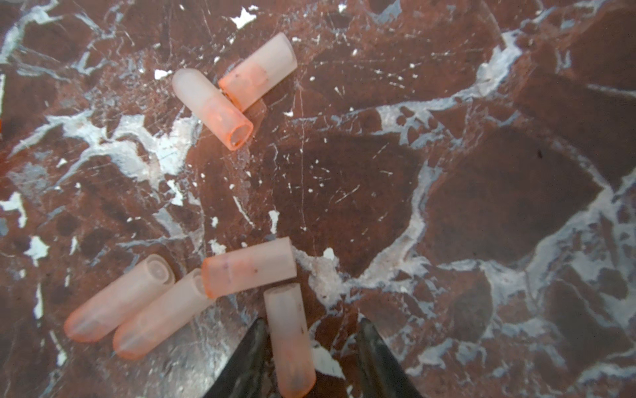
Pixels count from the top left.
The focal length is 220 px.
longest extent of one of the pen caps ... 3.6 centimetres
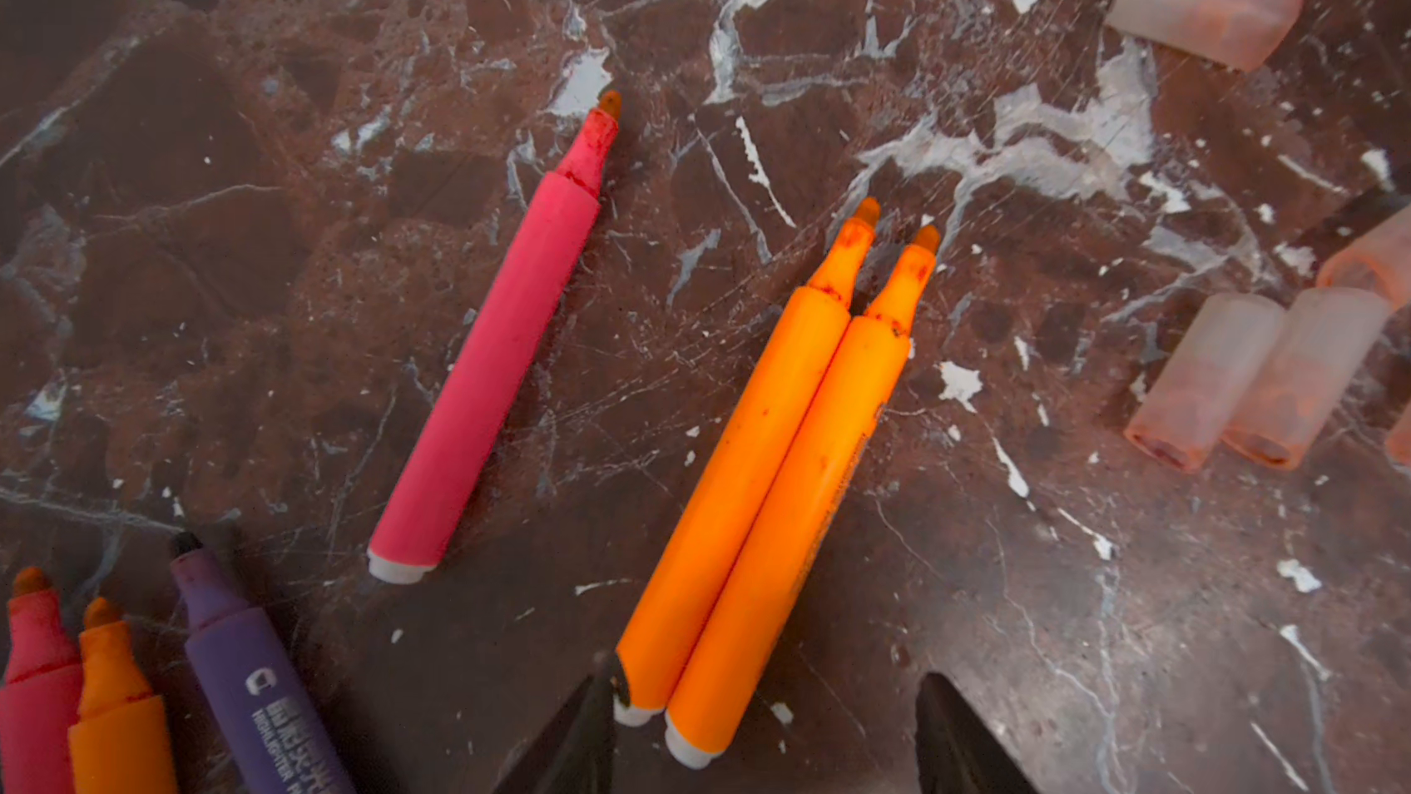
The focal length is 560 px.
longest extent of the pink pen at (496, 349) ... 12.3 centimetres
